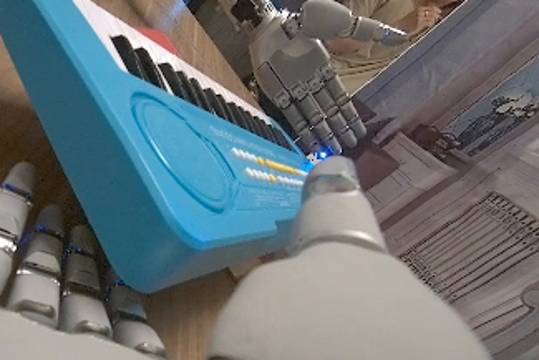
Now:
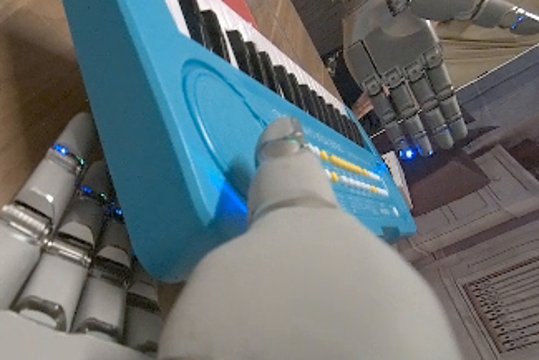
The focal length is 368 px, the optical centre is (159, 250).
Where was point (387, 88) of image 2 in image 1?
[295, 101]
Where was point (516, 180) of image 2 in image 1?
[419, 159]
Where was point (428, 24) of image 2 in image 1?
[319, 42]
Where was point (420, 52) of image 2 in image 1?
[316, 67]
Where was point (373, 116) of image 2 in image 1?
[289, 126]
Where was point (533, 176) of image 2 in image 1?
[431, 154]
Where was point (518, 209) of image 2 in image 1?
[425, 185]
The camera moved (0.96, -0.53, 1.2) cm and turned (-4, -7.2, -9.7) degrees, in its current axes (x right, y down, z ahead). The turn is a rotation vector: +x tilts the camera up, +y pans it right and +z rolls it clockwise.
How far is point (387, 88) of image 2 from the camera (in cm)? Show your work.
In image 1: (295, 101)
Lens distortion: small, but non-square pixels can throw off triangulation
Depth ≈ 48.0 cm
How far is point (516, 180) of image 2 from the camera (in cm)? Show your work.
In image 1: (419, 159)
Lens distortion: small, but non-square pixels can throw off triangulation
Depth ≈ 71.4 cm
